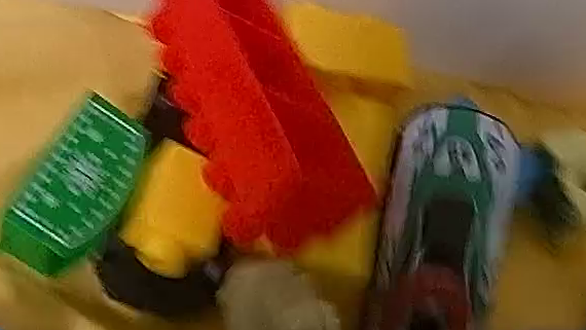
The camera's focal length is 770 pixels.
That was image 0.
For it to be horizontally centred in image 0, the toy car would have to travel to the left.
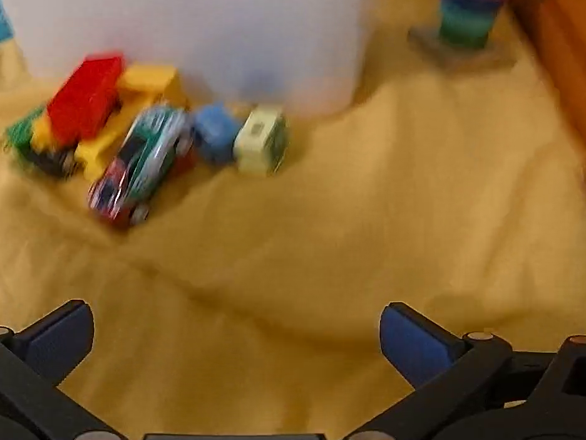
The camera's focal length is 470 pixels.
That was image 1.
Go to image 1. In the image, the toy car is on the left.
